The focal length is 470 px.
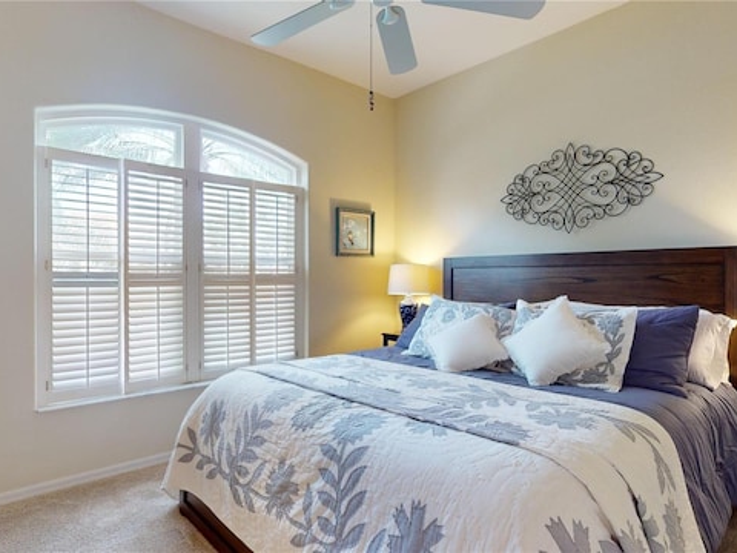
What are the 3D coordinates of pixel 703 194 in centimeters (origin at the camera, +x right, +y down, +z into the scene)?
(195, -48, 268)

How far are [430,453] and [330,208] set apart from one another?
293cm

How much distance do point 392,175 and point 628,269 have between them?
235cm

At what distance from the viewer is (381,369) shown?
2.45 m

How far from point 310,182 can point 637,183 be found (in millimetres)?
2403

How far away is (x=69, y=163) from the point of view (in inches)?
112

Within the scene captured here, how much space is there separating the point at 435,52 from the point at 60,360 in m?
3.33

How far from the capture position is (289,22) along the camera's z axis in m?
2.13

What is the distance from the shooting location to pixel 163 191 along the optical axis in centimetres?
316

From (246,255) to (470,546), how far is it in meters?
2.79

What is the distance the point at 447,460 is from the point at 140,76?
3.03 meters

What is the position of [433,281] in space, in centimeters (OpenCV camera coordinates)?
(59, 5, 417)

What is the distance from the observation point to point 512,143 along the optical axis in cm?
360

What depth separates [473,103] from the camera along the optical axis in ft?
12.7

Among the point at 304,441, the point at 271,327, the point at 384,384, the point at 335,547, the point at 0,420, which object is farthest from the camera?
the point at 271,327

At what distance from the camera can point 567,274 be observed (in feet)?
10.4

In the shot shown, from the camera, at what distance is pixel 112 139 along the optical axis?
3038mm

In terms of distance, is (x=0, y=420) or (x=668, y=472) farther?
(x=0, y=420)

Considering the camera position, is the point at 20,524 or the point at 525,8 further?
the point at 20,524

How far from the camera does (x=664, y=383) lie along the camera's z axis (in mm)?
2087

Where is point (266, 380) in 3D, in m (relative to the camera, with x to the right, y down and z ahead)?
(-0.49, 0.50, 2.25)

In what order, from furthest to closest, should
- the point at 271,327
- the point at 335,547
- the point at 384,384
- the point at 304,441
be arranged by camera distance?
1. the point at 271,327
2. the point at 384,384
3. the point at 304,441
4. the point at 335,547

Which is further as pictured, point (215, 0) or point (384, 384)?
point (215, 0)
